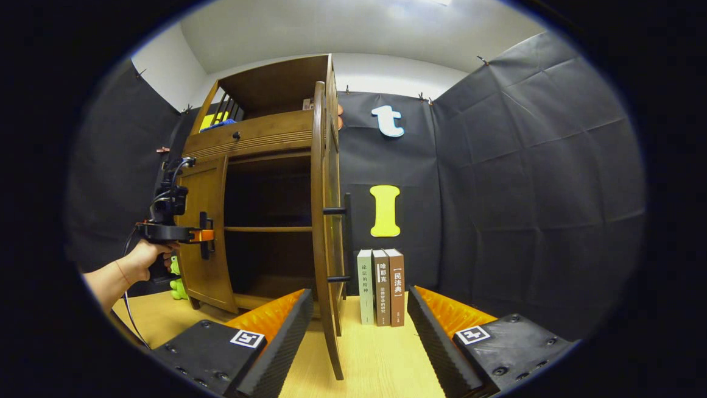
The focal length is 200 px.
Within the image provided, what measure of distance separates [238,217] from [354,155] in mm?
764

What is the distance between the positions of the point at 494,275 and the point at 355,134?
1192 millimetres

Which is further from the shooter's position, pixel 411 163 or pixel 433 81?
pixel 433 81

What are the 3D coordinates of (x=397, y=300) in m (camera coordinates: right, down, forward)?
(0.134, 0.355, 0.515)

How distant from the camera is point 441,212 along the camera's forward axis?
1.11 m

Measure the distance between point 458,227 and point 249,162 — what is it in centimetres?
105.1

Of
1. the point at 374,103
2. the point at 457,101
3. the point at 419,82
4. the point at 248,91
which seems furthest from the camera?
the point at 419,82

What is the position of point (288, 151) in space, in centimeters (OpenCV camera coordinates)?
(-18.8, -15.6, 52.5)

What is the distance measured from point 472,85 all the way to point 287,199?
49.24 inches

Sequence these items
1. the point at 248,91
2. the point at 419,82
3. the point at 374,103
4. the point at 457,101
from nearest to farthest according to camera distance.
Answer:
the point at 248,91 < the point at 457,101 < the point at 374,103 < the point at 419,82

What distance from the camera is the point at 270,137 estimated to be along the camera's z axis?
0.53 m

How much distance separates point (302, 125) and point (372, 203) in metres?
0.70

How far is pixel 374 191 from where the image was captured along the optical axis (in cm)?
112.5

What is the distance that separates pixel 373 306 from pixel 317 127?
24.14 inches

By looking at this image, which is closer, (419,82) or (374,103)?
(374,103)

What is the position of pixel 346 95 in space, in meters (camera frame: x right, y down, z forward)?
(-0.056, -0.859, 1.242)

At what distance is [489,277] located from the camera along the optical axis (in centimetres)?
70.0

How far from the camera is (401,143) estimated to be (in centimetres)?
117.8

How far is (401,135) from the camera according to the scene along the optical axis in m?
1.19

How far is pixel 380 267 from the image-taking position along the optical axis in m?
0.53

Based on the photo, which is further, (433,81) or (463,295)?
(433,81)

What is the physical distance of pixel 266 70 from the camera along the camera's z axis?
26.03 inches

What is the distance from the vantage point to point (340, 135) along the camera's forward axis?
116.7cm
